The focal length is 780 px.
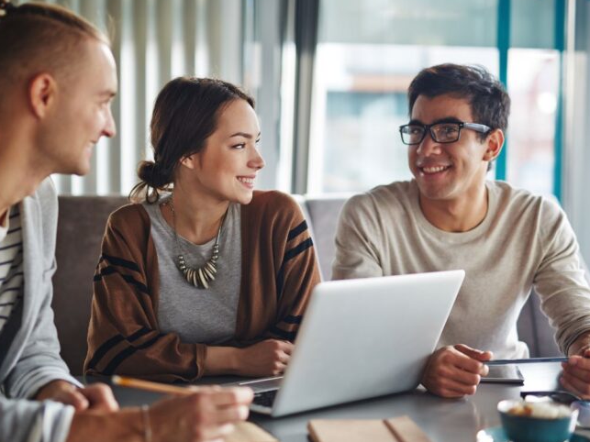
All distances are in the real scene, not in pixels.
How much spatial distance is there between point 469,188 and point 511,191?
0.47 ft

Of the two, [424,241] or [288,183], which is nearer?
[424,241]

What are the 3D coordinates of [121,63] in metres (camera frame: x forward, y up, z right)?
(3.42, 0.70, -0.77)

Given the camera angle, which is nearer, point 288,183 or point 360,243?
point 360,243

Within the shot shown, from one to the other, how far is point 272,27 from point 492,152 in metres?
1.64

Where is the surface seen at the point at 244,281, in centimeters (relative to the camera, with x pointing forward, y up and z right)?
(176, -14, -11)

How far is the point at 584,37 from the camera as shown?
11.9ft

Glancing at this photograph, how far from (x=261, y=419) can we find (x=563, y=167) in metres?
2.90

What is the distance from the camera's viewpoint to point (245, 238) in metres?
1.81

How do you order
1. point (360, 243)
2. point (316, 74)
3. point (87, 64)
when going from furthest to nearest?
point (316, 74)
point (360, 243)
point (87, 64)

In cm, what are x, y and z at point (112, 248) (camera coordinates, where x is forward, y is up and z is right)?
(168, -6, -40)

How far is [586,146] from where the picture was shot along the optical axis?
361 cm

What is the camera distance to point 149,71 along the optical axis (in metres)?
3.45

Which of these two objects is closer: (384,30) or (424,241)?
(424,241)

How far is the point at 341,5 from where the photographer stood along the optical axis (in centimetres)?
354

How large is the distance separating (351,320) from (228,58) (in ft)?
8.35

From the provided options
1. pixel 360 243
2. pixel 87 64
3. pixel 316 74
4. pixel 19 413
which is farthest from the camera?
pixel 316 74

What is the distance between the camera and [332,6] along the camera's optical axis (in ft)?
11.6

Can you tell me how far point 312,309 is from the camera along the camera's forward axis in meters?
1.10

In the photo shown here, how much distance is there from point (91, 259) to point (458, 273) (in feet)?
4.66

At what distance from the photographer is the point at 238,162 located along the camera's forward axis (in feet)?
5.95

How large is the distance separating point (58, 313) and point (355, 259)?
100 centimetres

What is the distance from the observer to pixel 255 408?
47.2 inches
